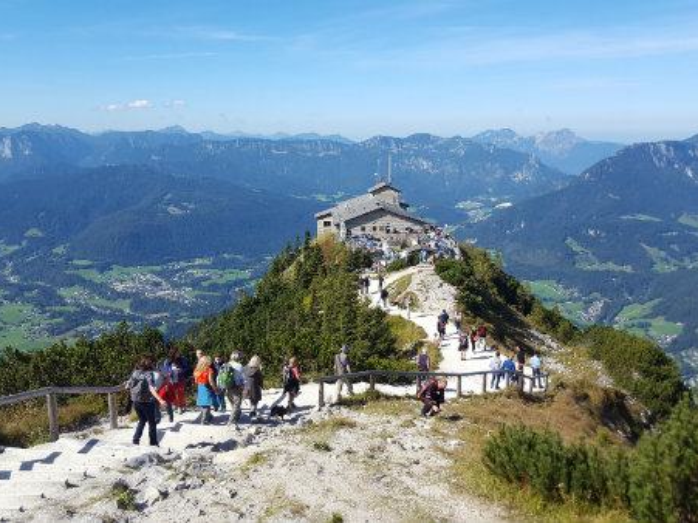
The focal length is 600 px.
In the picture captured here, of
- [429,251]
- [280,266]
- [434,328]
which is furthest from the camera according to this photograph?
[280,266]

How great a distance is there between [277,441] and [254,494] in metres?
3.41

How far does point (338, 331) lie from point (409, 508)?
781 inches

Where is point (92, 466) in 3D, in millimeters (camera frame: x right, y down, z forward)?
(-4837, 3878, 11593)

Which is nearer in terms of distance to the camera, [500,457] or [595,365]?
[500,457]

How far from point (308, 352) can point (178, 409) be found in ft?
26.4

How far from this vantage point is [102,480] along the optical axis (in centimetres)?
1089

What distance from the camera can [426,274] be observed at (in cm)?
4199

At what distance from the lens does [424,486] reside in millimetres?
11329

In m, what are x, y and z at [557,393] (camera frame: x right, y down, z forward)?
(8.10, 5.13, 22.65)

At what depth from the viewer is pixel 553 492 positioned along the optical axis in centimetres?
994

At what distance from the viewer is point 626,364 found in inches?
1249

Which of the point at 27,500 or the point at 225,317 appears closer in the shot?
the point at 27,500

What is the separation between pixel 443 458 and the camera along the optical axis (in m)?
13.3

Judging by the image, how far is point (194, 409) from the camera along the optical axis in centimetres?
1713

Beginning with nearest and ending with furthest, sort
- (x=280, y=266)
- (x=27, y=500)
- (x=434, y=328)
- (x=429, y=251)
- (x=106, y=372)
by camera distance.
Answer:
1. (x=27, y=500)
2. (x=106, y=372)
3. (x=434, y=328)
4. (x=429, y=251)
5. (x=280, y=266)

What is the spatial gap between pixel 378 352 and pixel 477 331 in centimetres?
647

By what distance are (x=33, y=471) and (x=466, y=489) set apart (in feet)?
25.9

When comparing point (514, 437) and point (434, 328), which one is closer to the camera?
point (514, 437)

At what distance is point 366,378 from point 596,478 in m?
12.6

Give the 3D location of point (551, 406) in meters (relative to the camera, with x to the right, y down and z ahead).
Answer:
(7.21, 5.15, 20.80)

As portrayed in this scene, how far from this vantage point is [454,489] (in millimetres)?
11101

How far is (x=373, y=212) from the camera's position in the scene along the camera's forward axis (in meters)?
65.5
